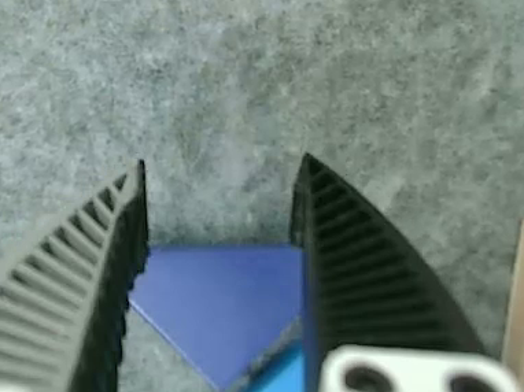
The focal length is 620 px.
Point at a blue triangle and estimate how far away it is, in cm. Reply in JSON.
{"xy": [221, 302], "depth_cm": 14.4}
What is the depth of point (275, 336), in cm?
14.4
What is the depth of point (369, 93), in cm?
15.4
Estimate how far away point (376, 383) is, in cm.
7.5
